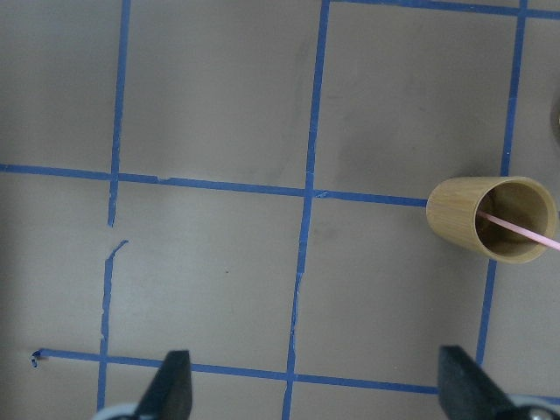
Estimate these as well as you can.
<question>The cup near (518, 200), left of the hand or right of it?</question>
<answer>Right.</answer>
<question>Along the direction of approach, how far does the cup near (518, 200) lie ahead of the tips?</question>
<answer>Around 0.268 meters.</answer>
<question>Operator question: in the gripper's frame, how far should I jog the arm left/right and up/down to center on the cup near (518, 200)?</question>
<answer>Right: 0.235 meters, up: 0.043 meters.</answer>
